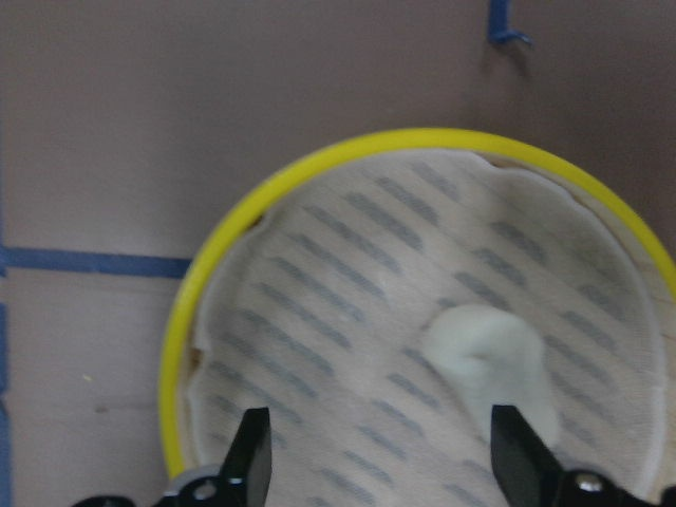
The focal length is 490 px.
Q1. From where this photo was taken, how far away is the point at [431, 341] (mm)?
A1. 224 mm

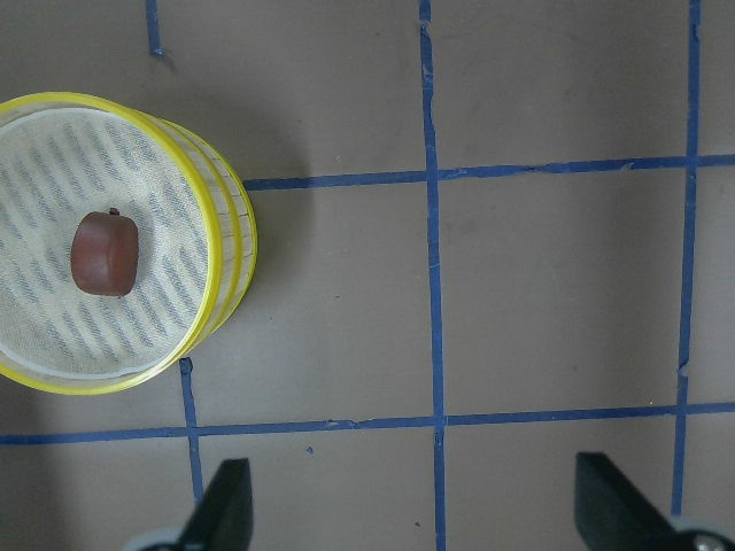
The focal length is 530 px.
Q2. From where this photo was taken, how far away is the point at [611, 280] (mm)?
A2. 502 mm

